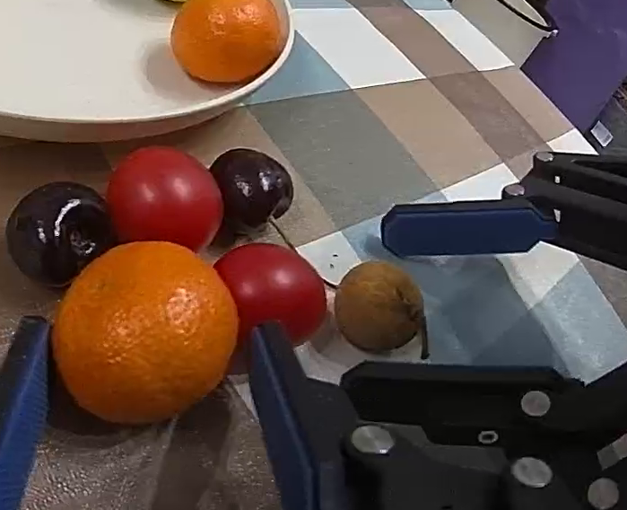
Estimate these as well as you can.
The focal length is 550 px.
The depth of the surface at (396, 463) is 8 centimetres.
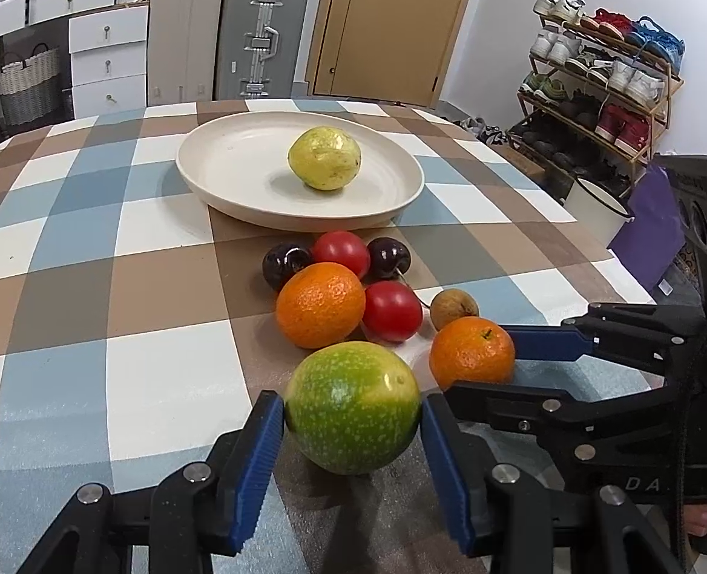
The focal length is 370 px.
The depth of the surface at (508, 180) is 41 centimetres.
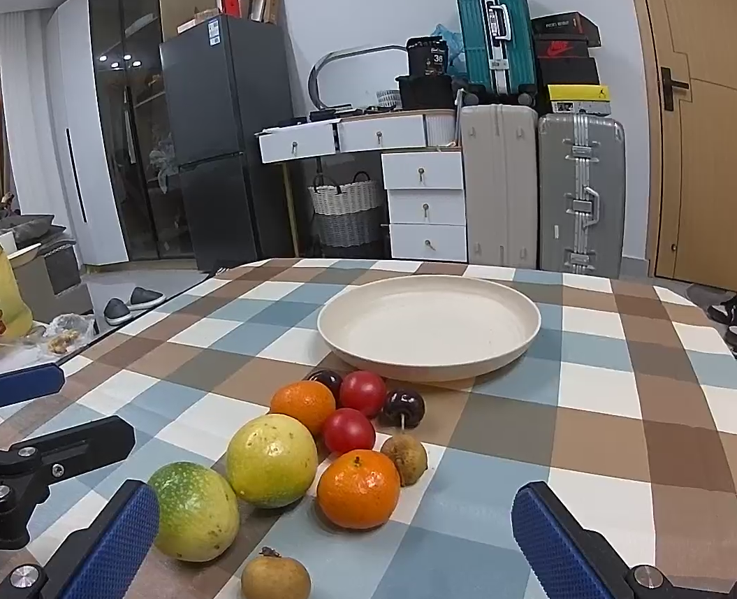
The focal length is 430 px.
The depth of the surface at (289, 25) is 208 centimetres.
